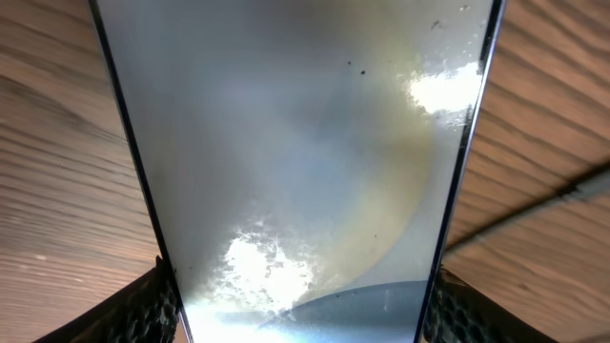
Could you tell me the side and height adjustment to line the gripper up with the phone?
Correction is 0mm to the left and 56mm up.

